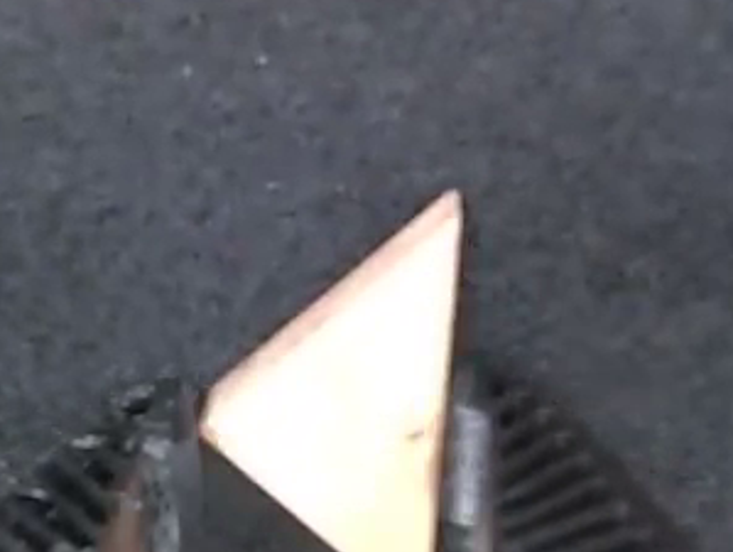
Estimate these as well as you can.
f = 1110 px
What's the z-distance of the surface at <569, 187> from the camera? 0.104 metres
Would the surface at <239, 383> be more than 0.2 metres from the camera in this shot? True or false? false
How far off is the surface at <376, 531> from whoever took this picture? 0.117 metres
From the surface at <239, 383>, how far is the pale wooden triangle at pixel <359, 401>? 0.012 metres
